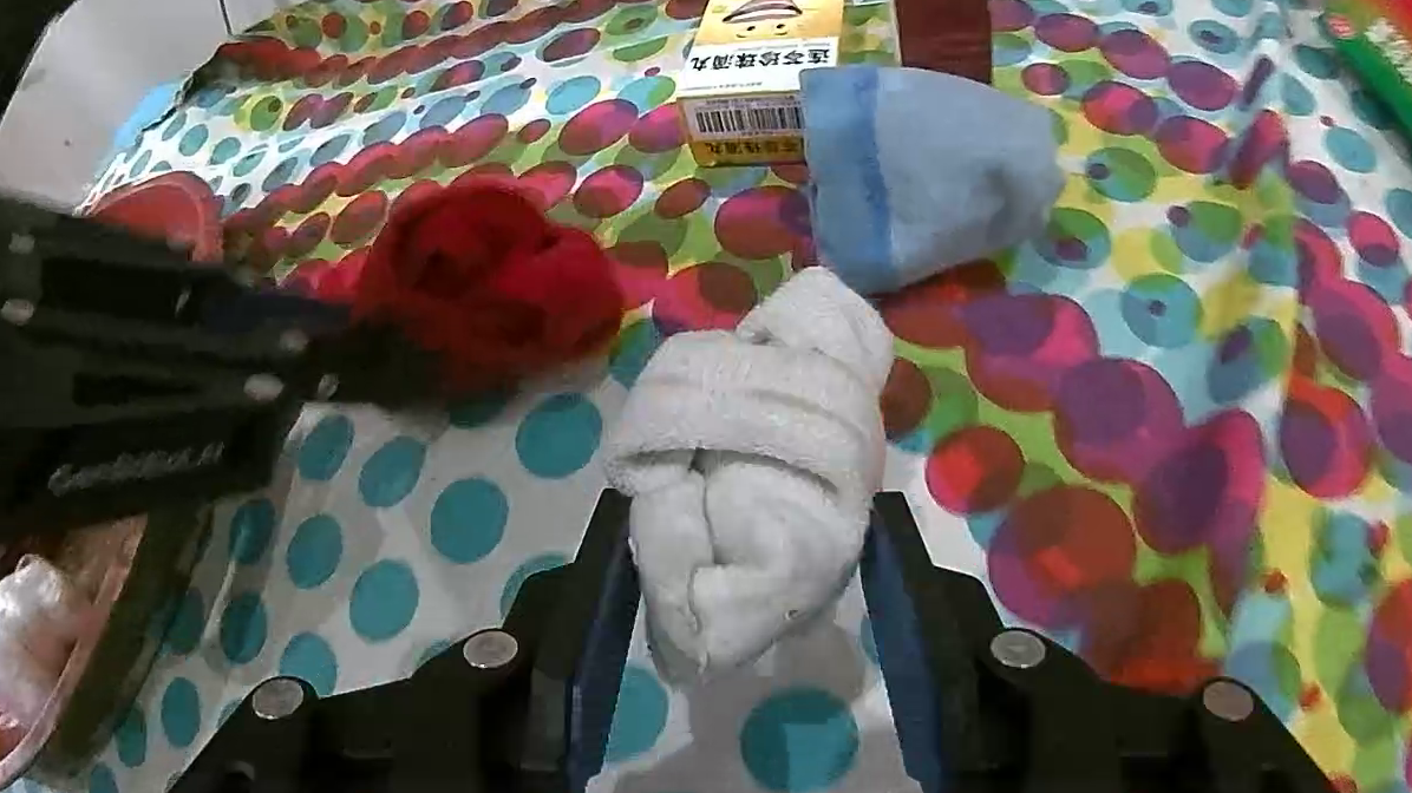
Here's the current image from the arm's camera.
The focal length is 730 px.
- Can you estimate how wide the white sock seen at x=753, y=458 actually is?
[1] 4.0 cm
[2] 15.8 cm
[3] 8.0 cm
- 1
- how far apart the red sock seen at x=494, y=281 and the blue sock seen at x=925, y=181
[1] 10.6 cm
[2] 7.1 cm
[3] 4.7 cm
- 1
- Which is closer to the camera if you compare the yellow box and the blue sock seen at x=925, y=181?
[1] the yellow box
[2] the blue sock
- 2
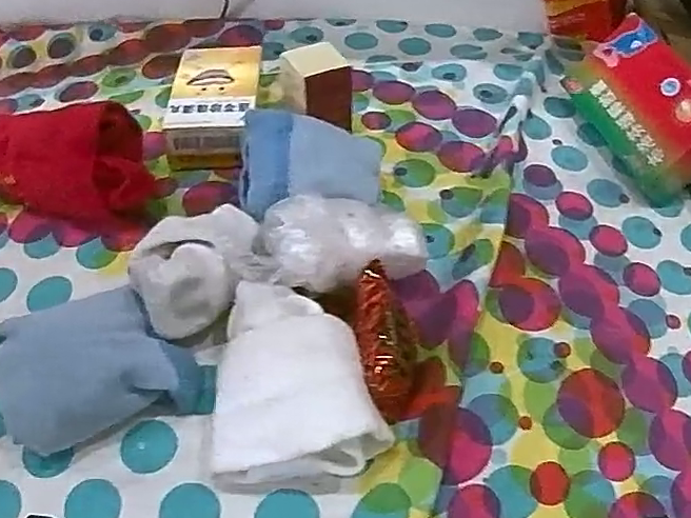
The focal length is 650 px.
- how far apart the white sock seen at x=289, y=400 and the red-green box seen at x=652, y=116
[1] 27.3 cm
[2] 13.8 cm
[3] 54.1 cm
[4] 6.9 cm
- 1
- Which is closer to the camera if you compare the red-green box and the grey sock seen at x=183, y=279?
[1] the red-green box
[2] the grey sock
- 2
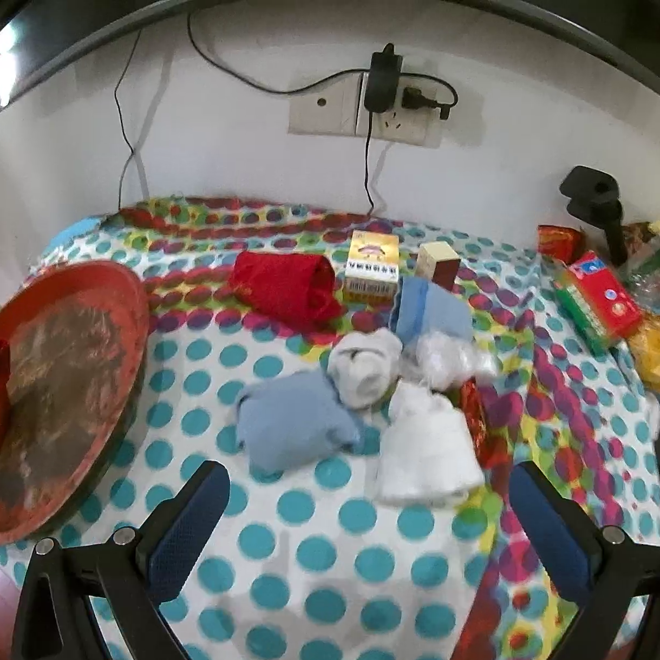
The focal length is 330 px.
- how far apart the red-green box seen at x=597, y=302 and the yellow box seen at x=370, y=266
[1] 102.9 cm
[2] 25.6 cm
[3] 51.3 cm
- 2
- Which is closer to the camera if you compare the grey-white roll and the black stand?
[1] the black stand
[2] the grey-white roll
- 2
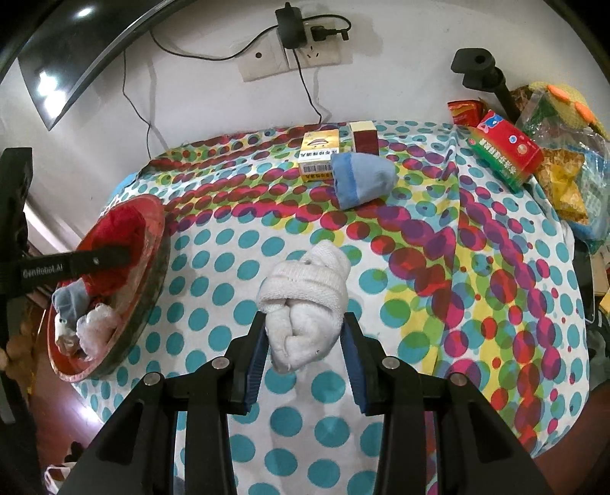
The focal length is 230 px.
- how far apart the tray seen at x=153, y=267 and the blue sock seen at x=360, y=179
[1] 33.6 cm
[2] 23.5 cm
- 2
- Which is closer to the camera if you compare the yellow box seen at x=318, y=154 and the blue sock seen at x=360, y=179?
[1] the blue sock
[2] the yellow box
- 1
